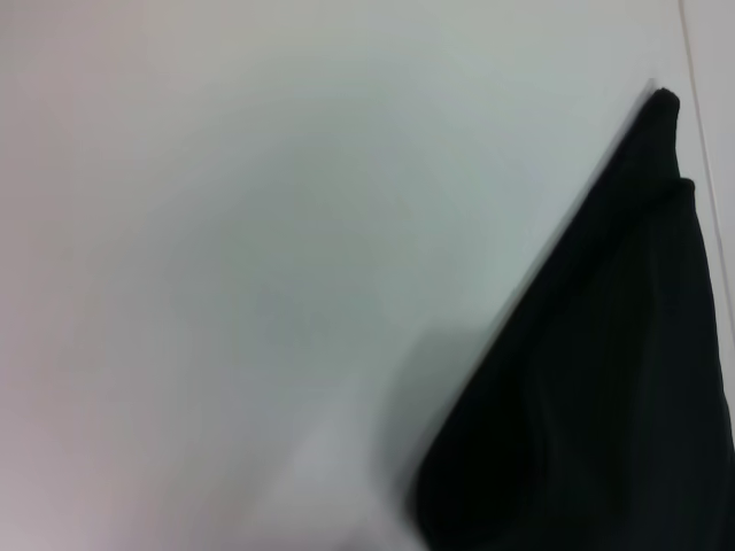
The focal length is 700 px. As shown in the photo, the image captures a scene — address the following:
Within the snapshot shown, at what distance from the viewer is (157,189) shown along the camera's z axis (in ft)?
0.424

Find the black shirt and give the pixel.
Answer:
(597, 402)

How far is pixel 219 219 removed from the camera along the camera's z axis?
0.140 metres

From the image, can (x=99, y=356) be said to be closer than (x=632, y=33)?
Yes

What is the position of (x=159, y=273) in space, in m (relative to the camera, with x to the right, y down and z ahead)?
(-0.037, -0.001, 0.130)

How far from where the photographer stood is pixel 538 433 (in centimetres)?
22.2

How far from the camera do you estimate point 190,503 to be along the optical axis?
13.9 centimetres

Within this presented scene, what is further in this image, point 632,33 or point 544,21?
point 632,33

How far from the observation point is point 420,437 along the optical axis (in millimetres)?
196

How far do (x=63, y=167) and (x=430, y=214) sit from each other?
10.2cm

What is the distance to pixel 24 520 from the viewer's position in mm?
115

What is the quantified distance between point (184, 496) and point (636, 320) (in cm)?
19.4

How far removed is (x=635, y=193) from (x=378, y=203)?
140 mm

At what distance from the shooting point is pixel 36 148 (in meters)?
0.112

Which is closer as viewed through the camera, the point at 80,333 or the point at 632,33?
the point at 80,333

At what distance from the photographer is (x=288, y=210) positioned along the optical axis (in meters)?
0.153

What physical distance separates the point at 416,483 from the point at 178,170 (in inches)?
4.42

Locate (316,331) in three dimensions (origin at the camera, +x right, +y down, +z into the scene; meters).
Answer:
(-0.010, 0.012, 0.162)
